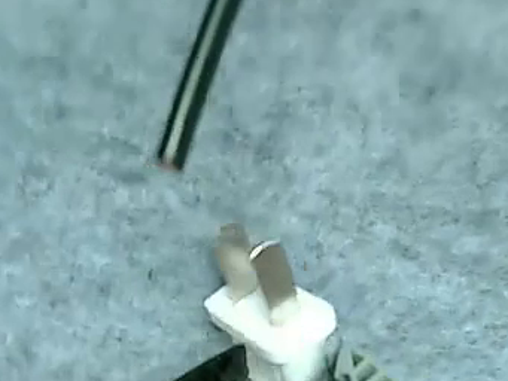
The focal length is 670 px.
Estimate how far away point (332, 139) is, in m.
0.127
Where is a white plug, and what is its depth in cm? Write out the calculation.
Pixel: (282, 322)
Edges: (248, 357), (332, 310)
Span in pixels = √((332 − 248)² + (357 − 310)²) = 96 px
Actual span ≈ 1.9 cm
Distance = focal length × actual span / span in pixels = 670 × 1.9 / 96 = 13.3 cm
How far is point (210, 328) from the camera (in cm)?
14.1
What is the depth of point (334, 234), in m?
0.133
